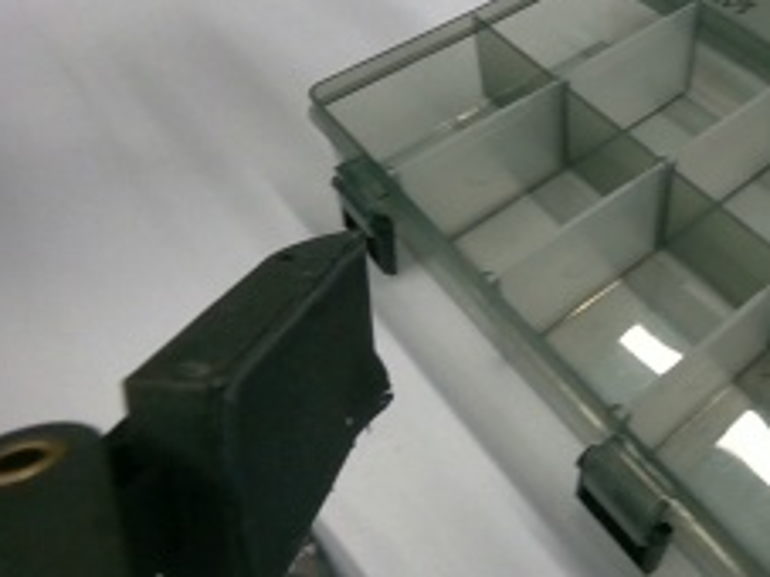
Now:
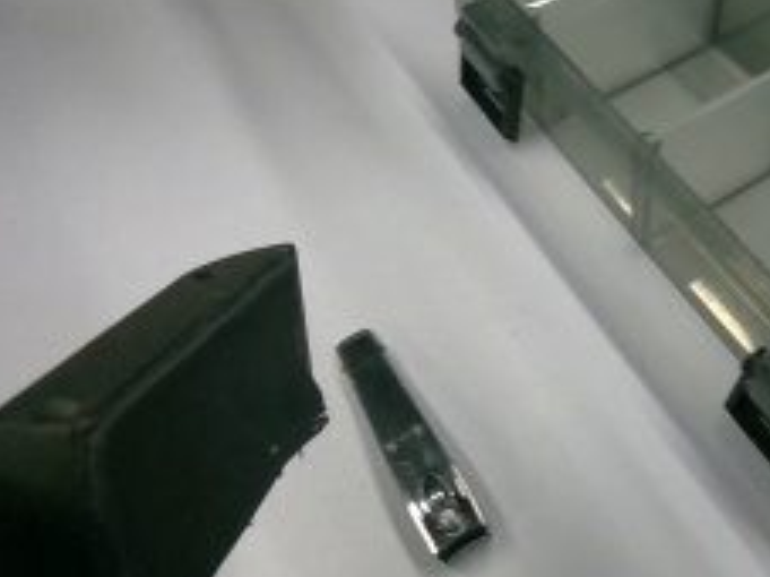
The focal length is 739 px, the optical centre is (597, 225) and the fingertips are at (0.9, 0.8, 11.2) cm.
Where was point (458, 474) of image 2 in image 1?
out of view
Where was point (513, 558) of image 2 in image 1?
out of view
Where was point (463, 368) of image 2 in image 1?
[353, 486]
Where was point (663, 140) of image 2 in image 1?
[501, 278]
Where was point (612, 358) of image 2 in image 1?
[484, 462]
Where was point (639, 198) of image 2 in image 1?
[495, 322]
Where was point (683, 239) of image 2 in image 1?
[530, 356]
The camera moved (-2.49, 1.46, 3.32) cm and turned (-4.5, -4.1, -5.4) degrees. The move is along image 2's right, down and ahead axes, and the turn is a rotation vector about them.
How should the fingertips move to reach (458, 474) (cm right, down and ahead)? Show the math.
In image 1: out of view, so can't triangulate
Depth ≈ 14.8 cm
Right of the camera = (x − centre x) × depth ÷ focal length = (458 − 597) × 14.8 ÷ 739 = -2.8 cm
Down from the camera = (y − centre y) × depth ÷ focal length = (474 − 225) × 14.8 ÷ 739 = 5.0 cm
From the fingertips = (right, down, depth) − fingertips = (-2.8, 5.0, 14.8) − (0.9, 0.8, 11.2) = (-3.7, 4.2, 3.6) cm
Between the fingers? no
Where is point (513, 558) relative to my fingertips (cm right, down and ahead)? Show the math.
In image 1: out of view, so can't triangulate
Depth ≈ 14.8 cm
Right of the camera = (x − centre x) × depth ÷ focal length = (513 − 597) × 14.8 ÷ 739 = -1.7 cm
Down from the camera = (y − centre y) × depth ÷ focal length = (558 − 225) × 14.8 ÷ 739 = 6.7 cm
From the fingertips = (right, down, depth) − fingertips = (-1.7, 6.7, 14.8) − (0.9, 0.8, 11.2) = (-2.6, 5.9, 3.6) cm
Between the fingers? no
